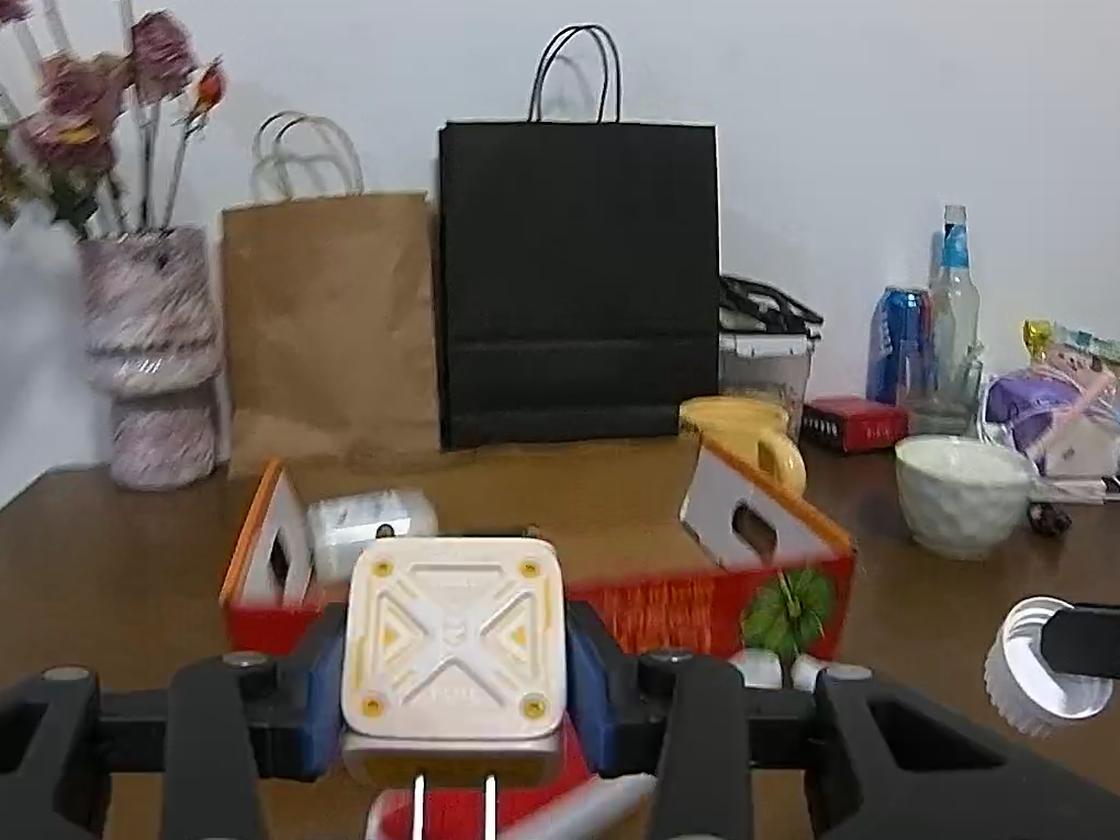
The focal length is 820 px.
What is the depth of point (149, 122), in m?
0.628
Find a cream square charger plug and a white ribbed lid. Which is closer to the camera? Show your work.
Cream square charger plug: pixel (455, 644), depth: about 12.6 cm
White ribbed lid: pixel (1037, 676), depth: about 17.5 cm
Comparison: 12.6 < 17.5
Closer: cream square charger plug
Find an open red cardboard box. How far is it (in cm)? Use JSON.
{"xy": [663, 611], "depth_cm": 39.5}
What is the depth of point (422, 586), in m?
0.133
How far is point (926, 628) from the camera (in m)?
0.443
